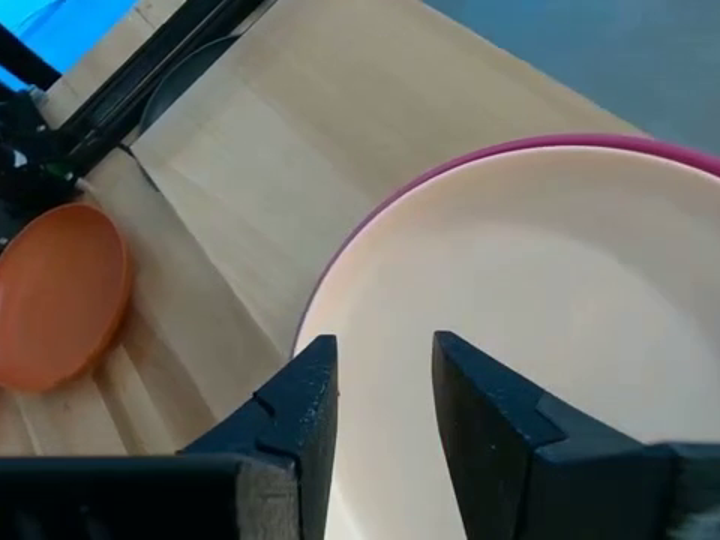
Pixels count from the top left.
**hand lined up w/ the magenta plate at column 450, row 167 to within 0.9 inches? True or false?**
False

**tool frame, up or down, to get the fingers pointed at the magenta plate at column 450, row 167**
Up

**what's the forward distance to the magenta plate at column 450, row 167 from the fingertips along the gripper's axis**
4.2 inches

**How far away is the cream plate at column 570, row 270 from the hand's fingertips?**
4.3 inches

